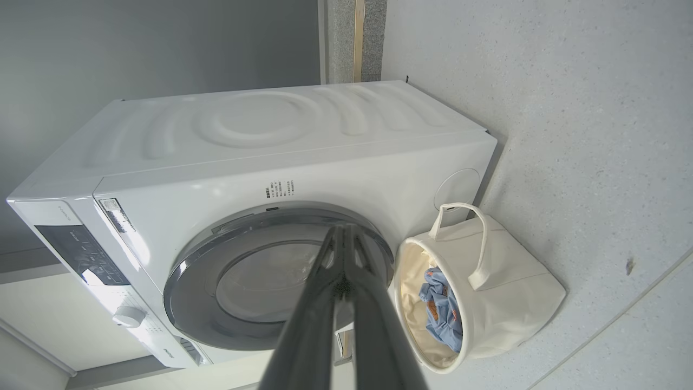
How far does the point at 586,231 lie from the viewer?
369mm

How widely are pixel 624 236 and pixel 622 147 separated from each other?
0.372 ft

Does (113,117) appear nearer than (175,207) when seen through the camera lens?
No

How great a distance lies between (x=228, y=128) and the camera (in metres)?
0.503

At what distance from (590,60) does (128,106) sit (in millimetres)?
851

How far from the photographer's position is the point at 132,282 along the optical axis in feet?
1.520

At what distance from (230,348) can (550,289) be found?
65.1 centimetres

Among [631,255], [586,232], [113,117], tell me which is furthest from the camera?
[113,117]

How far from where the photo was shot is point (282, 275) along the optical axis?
56.3cm

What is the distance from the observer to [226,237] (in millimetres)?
440

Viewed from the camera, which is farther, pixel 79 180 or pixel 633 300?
pixel 79 180

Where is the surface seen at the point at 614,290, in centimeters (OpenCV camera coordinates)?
(36.3, 13.0, 34.1)

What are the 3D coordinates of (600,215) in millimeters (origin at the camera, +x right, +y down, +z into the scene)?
(347, 29, 348)

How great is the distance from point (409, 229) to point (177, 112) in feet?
1.822

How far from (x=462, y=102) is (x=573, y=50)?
0.751ft

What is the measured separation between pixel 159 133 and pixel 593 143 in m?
0.702

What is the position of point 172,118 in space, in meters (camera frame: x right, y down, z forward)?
(-0.353, -0.155, 0.547)

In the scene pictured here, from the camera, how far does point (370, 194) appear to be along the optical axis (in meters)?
0.486

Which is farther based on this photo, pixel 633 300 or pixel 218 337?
pixel 218 337

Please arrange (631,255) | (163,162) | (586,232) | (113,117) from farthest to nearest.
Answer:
(113,117) > (163,162) > (586,232) > (631,255)

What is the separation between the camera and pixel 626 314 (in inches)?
12.97

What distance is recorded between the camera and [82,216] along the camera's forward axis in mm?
370

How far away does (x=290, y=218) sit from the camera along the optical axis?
0.455 meters
